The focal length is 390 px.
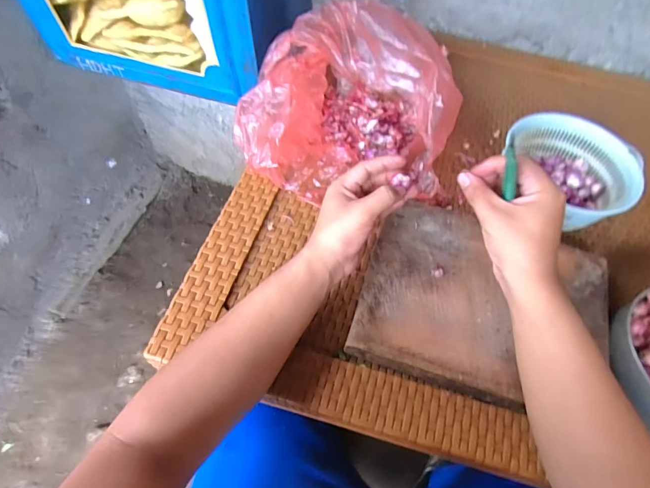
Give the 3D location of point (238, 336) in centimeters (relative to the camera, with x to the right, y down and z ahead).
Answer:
(-8.2, 9.0, 37.9)

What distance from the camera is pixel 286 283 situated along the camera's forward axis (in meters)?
0.407

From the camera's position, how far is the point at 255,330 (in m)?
0.382

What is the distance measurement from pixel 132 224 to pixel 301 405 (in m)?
1.183

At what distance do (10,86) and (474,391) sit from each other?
1176mm

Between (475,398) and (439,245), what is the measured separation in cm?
19.1

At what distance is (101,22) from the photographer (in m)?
0.752

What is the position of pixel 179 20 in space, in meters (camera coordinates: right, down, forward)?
(-0.251, -0.388, 0.708)

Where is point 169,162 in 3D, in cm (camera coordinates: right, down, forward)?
(-59.2, -30.9, 154.3)

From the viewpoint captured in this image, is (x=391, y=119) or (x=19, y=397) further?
(x=19, y=397)

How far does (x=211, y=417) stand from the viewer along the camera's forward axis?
1.171 feet

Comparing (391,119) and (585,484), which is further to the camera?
(391,119)

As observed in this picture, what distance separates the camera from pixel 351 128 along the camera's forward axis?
0.604 meters

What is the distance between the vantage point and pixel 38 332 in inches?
46.81

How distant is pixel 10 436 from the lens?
105.7 centimetres

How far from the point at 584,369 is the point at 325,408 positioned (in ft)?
0.821

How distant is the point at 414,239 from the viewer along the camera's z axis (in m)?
0.511

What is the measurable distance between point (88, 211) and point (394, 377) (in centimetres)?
120.4

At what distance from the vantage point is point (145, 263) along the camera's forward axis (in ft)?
4.270

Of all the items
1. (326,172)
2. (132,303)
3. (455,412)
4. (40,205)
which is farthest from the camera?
(132,303)

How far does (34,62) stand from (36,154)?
223mm

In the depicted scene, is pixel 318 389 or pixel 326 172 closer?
pixel 318 389

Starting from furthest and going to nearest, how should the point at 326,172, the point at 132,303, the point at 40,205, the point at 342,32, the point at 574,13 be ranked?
the point at 132,303 → the point at 40,205 → the point at 574,13 → the point at 342,32 → the point at 326,172
